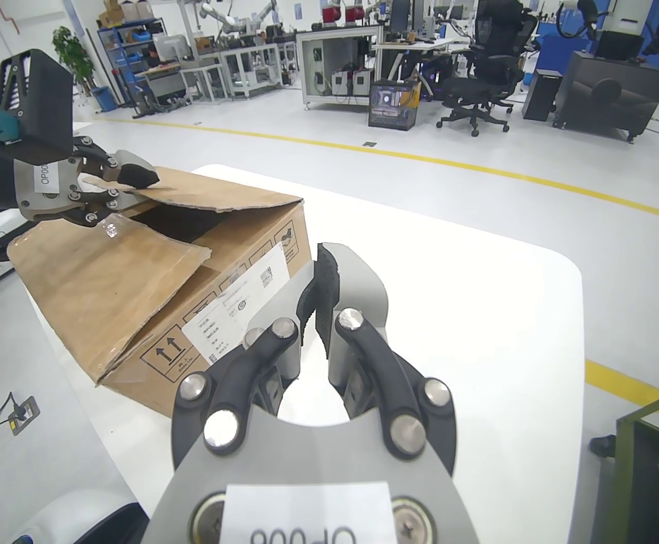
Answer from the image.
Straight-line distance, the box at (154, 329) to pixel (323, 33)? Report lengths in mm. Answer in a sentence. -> The box at (154, 329) and pixel (323, 33) sit about 3891 mm from each other.
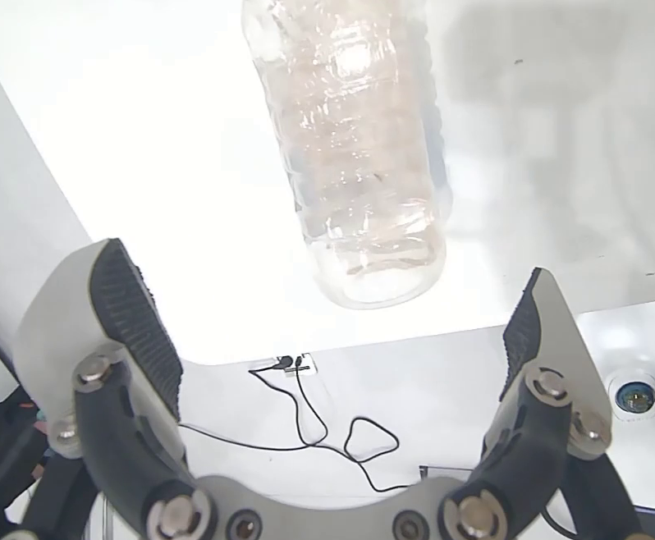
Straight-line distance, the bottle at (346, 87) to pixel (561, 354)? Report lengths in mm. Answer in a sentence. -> The bottle at (346, 87) and pixel (561, 354) sit about 117 mm from each other.
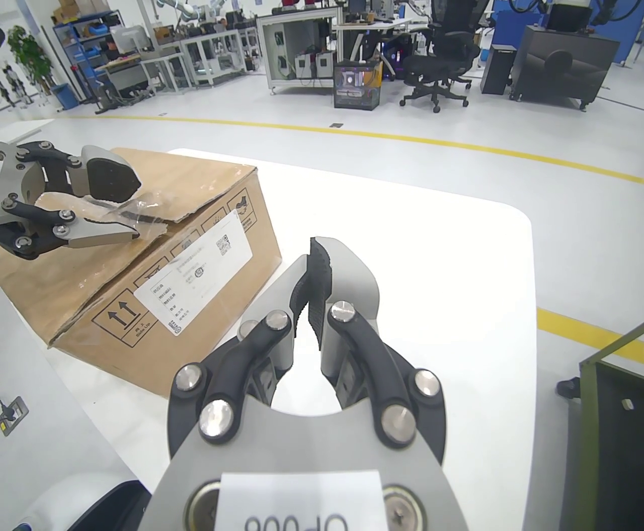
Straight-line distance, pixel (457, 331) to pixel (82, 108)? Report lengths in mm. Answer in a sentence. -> Pixel (457, 331) and pixel (82, 108) sit about 6900 mm from each other.
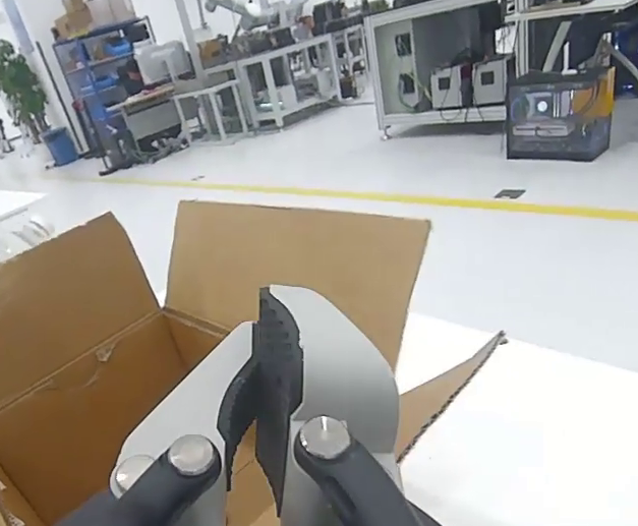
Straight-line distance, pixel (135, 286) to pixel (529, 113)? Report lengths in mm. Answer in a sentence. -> Pixel (135, 286) and pixel (529, 113) sit about 2911 mm from each other.
